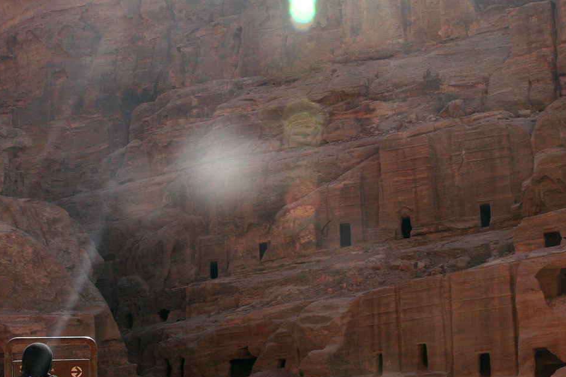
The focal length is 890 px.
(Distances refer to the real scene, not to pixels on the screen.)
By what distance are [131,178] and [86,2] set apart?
2393 cm

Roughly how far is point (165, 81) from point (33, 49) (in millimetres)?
12137

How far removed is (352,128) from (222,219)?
9831 millimetres

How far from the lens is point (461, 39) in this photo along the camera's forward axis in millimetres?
60311

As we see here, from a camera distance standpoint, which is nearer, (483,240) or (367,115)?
(483,240)

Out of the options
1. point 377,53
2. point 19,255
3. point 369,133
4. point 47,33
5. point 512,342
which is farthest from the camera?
point 47,33

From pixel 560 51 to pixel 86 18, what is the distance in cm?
4188

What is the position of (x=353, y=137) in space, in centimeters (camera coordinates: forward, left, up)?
(5263, -416, 302)

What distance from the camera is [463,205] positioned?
44.2m

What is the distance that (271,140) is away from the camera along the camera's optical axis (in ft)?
181

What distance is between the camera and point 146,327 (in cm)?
4634

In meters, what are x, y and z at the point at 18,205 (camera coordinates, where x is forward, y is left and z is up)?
(43.71, 12.41, -0.80)

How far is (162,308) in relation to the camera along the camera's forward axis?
48.1 m

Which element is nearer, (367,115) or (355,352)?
(355,352)

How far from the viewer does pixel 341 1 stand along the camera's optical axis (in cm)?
6677

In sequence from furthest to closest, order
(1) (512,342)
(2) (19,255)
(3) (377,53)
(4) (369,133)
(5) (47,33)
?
(5) (47,33), (3) (377,53), (4) (369,133), (2) (19,255), (1) (512,342)

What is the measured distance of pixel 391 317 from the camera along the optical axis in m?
34.1

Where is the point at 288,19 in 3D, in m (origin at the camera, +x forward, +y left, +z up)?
(69.16, -0.46, 13.00)

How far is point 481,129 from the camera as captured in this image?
44.7m

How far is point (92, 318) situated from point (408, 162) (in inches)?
684

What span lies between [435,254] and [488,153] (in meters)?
6.83

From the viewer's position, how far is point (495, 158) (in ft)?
144

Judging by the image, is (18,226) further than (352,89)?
No
